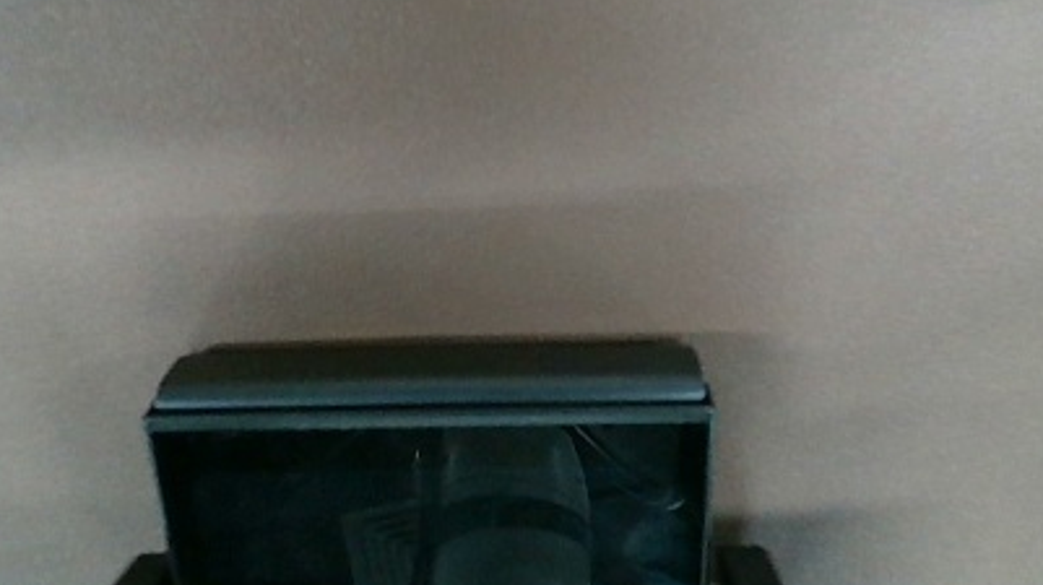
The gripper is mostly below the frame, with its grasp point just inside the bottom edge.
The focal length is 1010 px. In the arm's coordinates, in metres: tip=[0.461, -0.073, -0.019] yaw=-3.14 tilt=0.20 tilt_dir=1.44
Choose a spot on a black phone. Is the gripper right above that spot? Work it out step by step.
Black phone: pixel (435, 471)
Spot straight below the gripper: (452, 578)
Error right in the picture ≈ 0.000 m
Error up in the picture ≈ 0.036 m
Picture right, in the arm's axes = (cos(yaw), sin(yaw)) = (cos(-3.14), sin(-3.14)) = (-1.000, -0.002)
Picture up, in the arm's axes = (-sin(yaw), cos(yaw)) = (0.002, -1.000)
Move = error right · picture right + error up · picture up = 0.000 · (-1.000, -0.002) + 0.036 · (0.002, -1.000) = (0.000, -0.036) m
Target = tip + move = (0.461, -0.073) + (0.000, -0.036) = (0.461, -0.109) m
Distance to move = √(0.000² + (-0.036)²) = 0.036 m
Lined up (within 0.02 m)? 0.036 ≥ 0.02, so no
